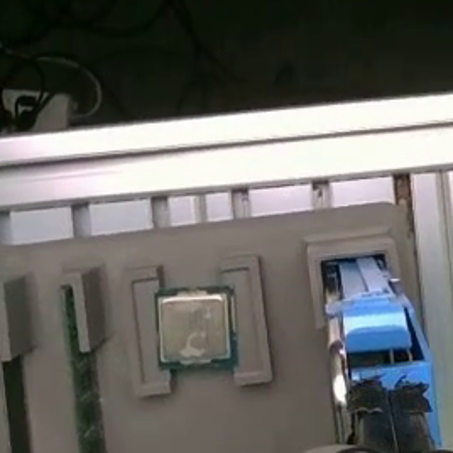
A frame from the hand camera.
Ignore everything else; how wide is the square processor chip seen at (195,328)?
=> around 3.6cm
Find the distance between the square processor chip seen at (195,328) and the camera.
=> around 30.7cm
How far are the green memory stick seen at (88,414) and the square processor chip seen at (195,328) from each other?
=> around 6.2cm
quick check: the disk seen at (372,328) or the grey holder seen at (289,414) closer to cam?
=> the disk
